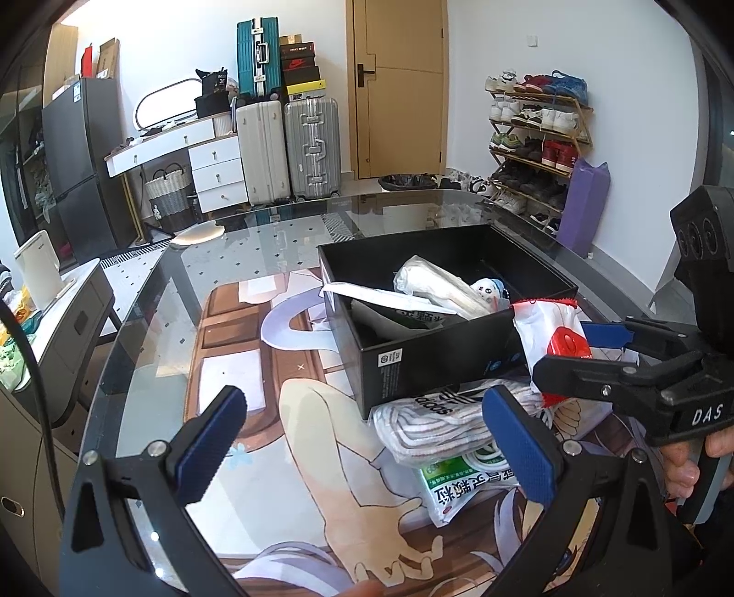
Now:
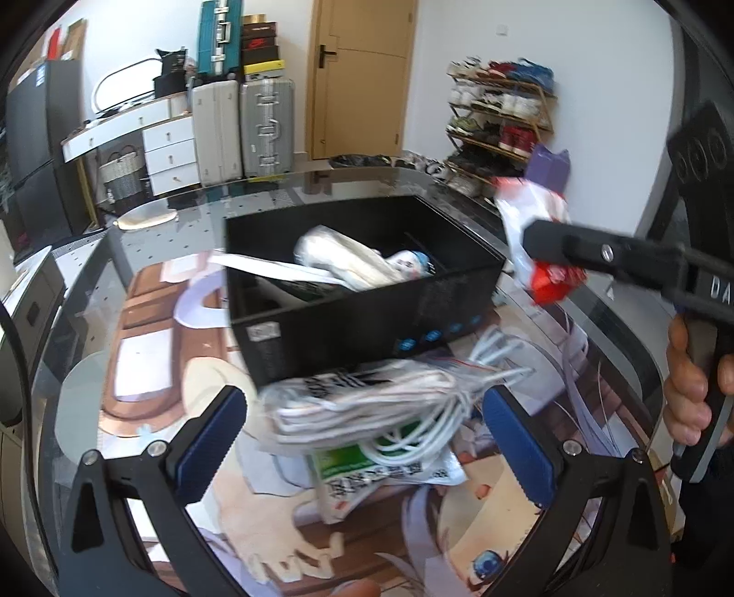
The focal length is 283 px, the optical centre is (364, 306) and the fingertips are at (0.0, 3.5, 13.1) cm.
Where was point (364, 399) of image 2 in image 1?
[477, 413]
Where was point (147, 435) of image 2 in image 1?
[241, 454]
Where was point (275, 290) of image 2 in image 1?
[370, 315]
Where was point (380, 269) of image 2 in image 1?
[473, 297]
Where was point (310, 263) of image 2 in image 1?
[411, 291]
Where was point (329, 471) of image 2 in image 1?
[436, 480]
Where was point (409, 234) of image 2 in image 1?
[485, 261]
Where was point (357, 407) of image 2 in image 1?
[472, 420]
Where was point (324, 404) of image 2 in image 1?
[446, 419]
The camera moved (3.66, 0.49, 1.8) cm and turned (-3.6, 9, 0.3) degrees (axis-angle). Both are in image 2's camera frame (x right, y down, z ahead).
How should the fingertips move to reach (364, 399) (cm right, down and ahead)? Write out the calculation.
Match in image 1: (477, 413)
Lens distortion: too large to triangulate
Estimated depth ≈ 11.6 cm
Right of the camera ≈ 0.0 cm
Down from the camera ≈ 4.0 cm
From the fingertips = (right, down, depth) − fingertips = (0.0, 4.0, 11.6) − (0.0, 3.5, 13.1) = (0.0, 0.5, -1.5) cm
Would the fingertips close on that exact spot? yes
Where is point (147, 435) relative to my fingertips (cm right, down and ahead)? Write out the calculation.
Match in image 1: (241, 454)
Lens distortion: too large to triangulate
Estimated depth ≈ 12.7 cm
Right of the camera ≈ -14.1 cm
Down from the camera ≈ 8.3 cm
From the fingertips = (right, down, depth) − fingertips = (-14.1, 8.3, 12.7) − (0.0, 3.5, 13.1) = (-14.1, 4.8, -0.4) cm
Would the fingertips close on that exact spot? no
